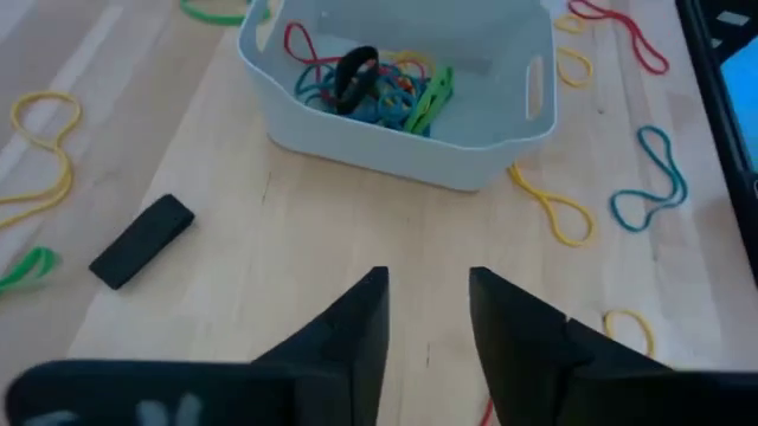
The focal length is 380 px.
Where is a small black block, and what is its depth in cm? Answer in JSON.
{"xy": [143, 240], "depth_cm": 22.3}
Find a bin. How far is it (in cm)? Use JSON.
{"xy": [403, 118], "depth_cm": 29.1}
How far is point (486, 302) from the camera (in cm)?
8.9
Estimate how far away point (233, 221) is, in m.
0.25
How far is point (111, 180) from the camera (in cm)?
24.7
